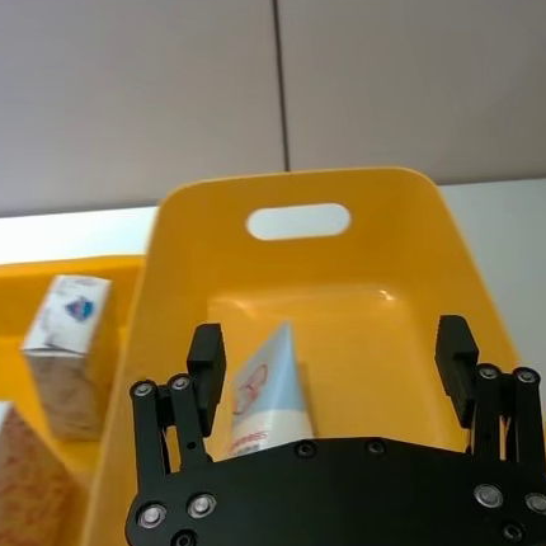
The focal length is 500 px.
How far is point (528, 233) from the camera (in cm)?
50.3
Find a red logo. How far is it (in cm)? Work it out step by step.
Pixel: (248, 392)
Opposite edges: (234, 411), (267, 367)
Span in the image = sqrt((267 - 234)^2 + (411 - 367)^2) = 55 px
True span: about 3.9 cm
Depth = focal length * true span / span in the image = 500 * 3.9 / 55 = 35.5 cm
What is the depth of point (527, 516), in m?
0.103
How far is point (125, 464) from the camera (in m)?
0.237
